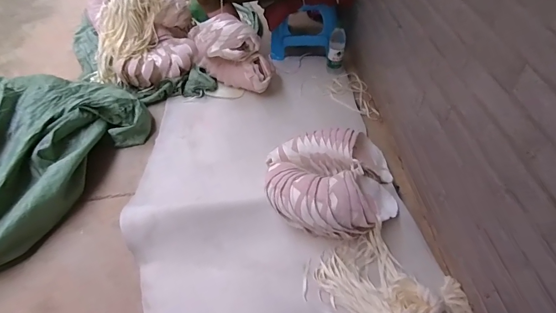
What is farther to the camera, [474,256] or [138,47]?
[138,47]

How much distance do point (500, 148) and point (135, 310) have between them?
0.922 m

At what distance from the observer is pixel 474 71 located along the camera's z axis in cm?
74.0

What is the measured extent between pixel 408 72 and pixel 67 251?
1.140 meters

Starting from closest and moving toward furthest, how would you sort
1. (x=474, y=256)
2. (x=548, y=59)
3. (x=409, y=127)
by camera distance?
(x=548, y=59) < (x=474, y=256) < (x=409, y=127)

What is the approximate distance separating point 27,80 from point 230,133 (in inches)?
32.07

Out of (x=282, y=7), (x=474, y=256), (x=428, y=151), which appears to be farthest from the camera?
(x=282, y=7)

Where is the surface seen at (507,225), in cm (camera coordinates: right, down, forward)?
(44.4, 13.3, 66.8)

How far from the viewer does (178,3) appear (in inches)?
58.50

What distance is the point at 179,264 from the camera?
952 millimetres

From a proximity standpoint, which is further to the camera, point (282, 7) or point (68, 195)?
point (282, 7)

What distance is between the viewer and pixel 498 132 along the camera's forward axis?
0.672m

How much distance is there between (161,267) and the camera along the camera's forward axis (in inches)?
37.30

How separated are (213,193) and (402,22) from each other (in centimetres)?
79.1

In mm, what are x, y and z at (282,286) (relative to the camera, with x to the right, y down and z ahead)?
(13, 347, 921)

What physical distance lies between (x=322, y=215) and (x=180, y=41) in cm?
106.3

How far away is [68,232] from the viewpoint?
1057mm

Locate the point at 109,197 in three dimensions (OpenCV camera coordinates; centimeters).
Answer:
(-55.4, 13.6, 113.7)

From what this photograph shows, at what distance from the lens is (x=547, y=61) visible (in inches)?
21.84

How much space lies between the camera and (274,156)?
1.070 m

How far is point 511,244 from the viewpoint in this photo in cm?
66.3

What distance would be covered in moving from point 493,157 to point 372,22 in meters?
0.852
